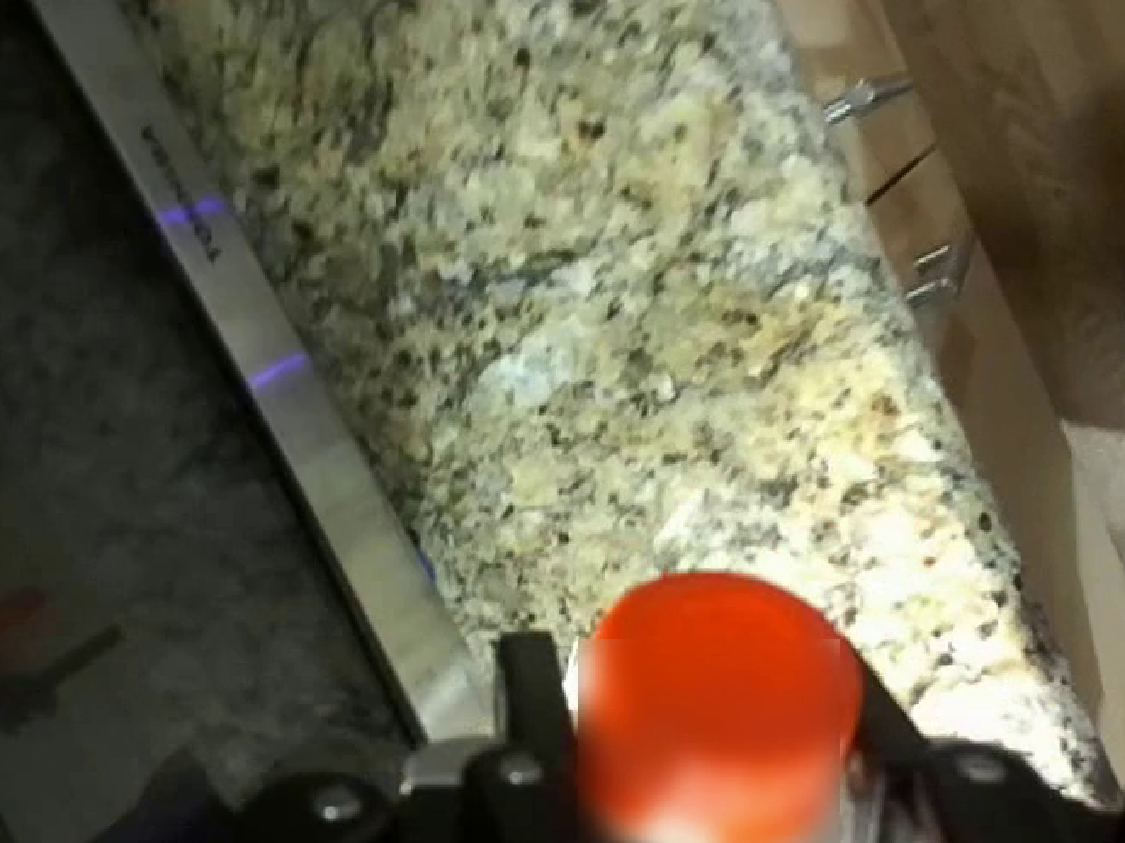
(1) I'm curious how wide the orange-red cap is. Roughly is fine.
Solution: Around 3cm.
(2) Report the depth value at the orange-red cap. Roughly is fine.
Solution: Around 15cm.
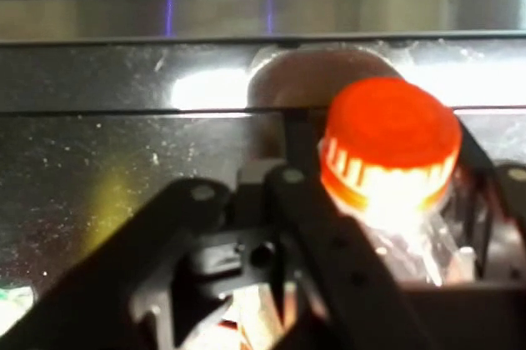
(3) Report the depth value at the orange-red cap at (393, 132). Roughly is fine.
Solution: Around 15cm.
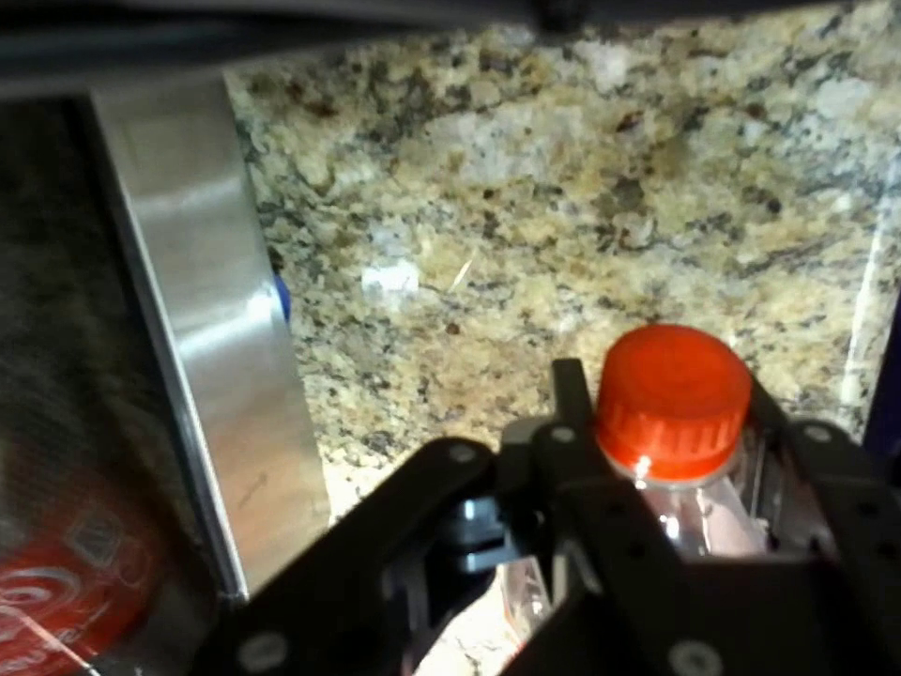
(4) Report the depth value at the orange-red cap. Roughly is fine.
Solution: Around 14cm.
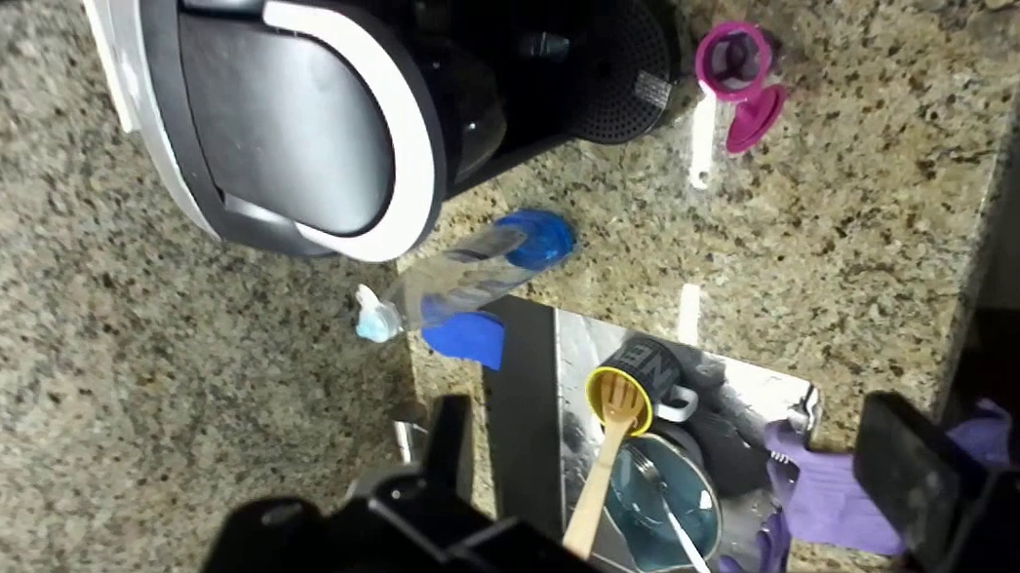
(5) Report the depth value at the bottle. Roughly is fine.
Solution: Around 64cm.
